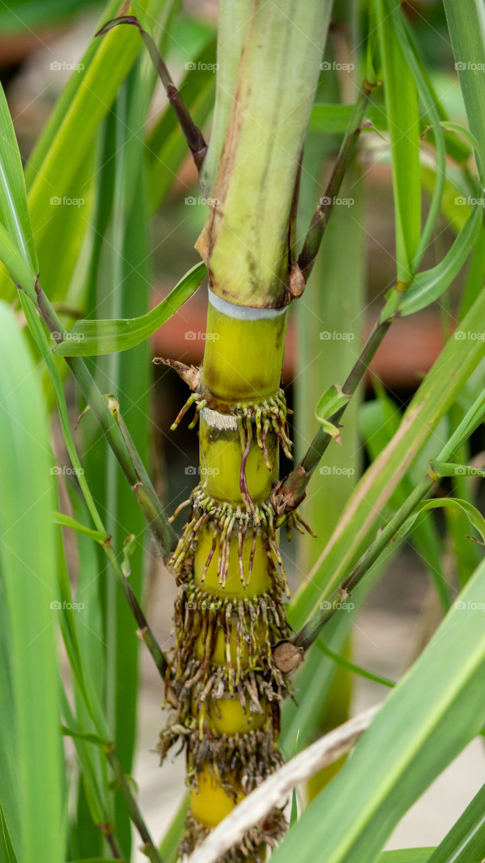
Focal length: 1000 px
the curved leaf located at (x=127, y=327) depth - 0.43 metres.
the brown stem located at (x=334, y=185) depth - 0.45 metres.
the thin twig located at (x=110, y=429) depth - 0.44 metres.
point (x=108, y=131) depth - 0.57 metres.
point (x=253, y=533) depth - 0.45 metres.
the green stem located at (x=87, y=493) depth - 0.44 metres.
